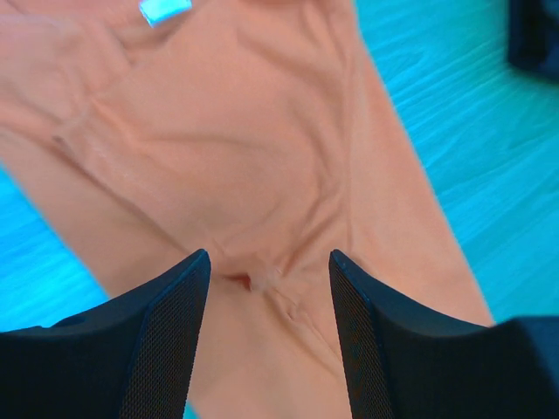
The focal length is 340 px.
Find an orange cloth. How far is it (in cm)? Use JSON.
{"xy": [233, 130], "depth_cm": 22.1}
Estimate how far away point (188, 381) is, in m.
0.116
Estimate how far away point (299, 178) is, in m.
0.236
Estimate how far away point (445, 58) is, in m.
0.274
